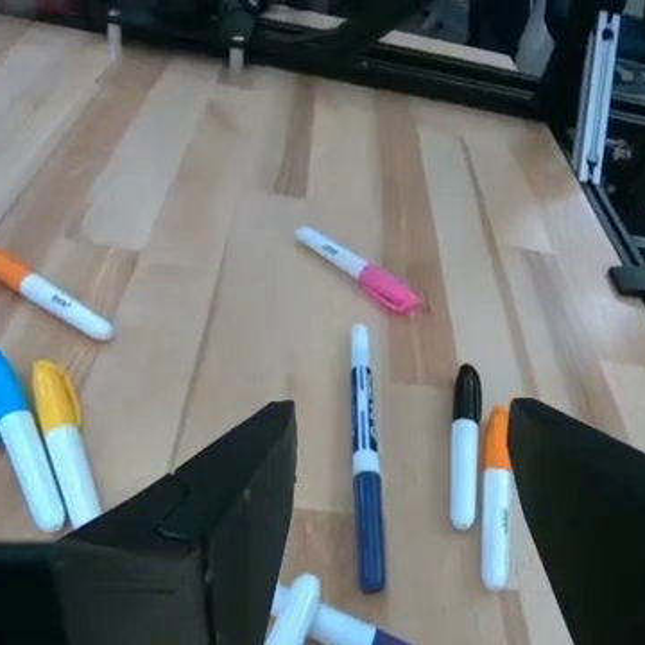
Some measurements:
Operator: In the wrist cam view, is the blue marker seen at (364,454) up or down from where the gripper points, and by how much? Round it.
Robot: 8 centimeters down.
Operator: I need to point straight at the orange-capped marker seen at (497,493). How much left/right, how much up/down? Round it.
Robot: 5 centimeters right, then 9 centimeters down.
Operator: Which way, and how far, should the hand shift sideways to be centered on the black marker seen at (468,445)? Round it.
Robot: 4 centimeters right.
Operator: how far to the pink-capped marker seen at (359,269) from the fingertips
Round it.
Robot: About 23 centimeters.
